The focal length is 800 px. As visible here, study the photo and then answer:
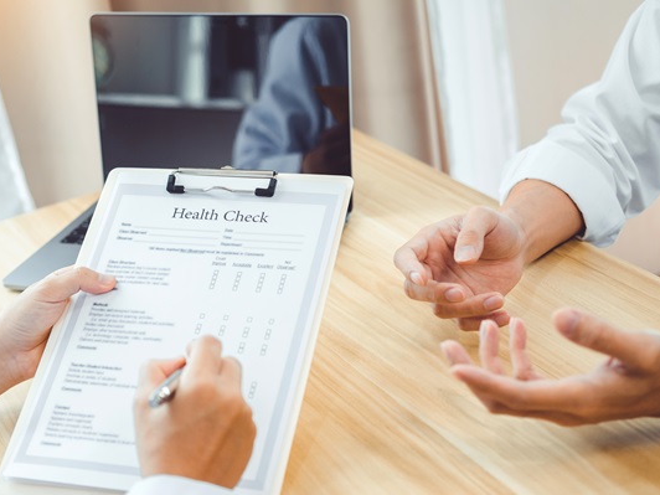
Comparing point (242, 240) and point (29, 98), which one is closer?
point (242, 240)

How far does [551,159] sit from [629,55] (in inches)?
7.6

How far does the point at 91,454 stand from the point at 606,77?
81 centimetres

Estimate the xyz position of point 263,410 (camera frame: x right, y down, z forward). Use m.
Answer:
(-0.05, 0.13, 0.66)

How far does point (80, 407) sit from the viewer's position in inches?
27.3

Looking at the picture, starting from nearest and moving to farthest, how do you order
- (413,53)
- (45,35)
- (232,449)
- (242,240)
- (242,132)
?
(232,449) < (242,240) < (242,132) < (45,35) < (413,53)

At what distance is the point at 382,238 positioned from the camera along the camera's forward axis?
1.01m

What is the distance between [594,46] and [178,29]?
1120 millimetres

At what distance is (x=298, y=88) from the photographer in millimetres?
1019

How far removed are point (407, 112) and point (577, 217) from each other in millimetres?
978

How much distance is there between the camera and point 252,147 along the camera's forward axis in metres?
1.05

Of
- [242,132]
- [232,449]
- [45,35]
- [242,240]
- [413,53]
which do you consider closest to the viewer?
[232,449]

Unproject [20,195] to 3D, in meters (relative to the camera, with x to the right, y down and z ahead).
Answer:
(-0.60, -0.10, 1.55)

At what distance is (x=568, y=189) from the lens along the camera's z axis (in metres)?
0.97

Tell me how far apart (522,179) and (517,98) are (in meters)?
1.11

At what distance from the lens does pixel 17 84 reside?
1471mm

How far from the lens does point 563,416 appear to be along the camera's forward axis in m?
0.65

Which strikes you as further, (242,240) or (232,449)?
(242,240)

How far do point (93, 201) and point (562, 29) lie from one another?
120cm

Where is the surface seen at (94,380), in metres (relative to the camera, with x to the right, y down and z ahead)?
(-0.21, 0.12, 0.70)

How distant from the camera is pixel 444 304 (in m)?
0.82

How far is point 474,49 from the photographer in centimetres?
200

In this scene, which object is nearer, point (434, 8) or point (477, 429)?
point (477, 429)
